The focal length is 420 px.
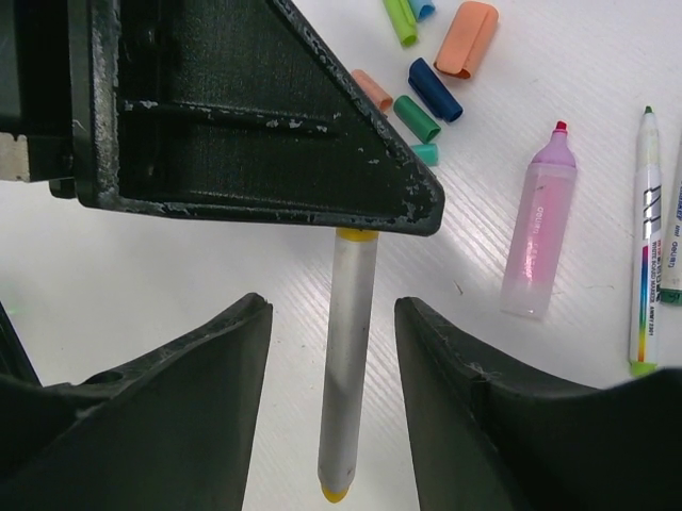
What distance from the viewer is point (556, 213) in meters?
0.207

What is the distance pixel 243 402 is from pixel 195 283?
203mm

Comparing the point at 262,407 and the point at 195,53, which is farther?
the point at 262,407

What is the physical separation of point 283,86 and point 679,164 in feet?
0.672

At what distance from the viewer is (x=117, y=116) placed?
3.45 inches

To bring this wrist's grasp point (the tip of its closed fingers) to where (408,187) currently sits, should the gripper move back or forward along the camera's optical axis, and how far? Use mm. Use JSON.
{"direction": "back", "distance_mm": 44}

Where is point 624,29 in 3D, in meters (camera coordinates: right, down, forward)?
(0.150, -0.117, 0.216)

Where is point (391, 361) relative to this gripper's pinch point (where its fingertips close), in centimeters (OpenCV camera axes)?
(3.3, 4.5, 9.3)

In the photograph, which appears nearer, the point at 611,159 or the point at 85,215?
the point at 611,159

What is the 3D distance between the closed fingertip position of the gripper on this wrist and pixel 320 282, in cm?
11.4

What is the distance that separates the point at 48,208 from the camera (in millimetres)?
357

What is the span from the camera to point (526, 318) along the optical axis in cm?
22.0

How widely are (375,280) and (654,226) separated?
5.59 inches

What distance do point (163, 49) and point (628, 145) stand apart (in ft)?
0.724

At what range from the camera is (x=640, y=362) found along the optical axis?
0.633ft

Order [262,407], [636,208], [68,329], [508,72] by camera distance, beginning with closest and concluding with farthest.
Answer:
[636,208] → [508,72] → [262,407] → [68,329]

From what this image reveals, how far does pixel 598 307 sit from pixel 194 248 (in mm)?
252

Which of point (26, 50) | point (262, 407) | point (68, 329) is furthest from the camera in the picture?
point (68, 329)

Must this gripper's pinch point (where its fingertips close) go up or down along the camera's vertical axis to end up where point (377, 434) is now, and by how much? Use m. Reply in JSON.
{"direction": "down", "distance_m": 0.087}

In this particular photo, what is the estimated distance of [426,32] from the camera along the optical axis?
0.254m

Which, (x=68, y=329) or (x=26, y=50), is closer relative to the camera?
(x=26, y=50)

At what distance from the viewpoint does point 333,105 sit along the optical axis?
10.0 cm

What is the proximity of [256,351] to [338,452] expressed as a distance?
0.147 feet

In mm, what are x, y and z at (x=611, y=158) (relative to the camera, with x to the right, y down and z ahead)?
(140, -48, 213)

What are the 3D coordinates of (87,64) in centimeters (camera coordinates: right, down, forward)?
(-5.1, -3.8, 8.4)

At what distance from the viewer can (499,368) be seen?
81 mm

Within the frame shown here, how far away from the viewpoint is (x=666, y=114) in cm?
20.6
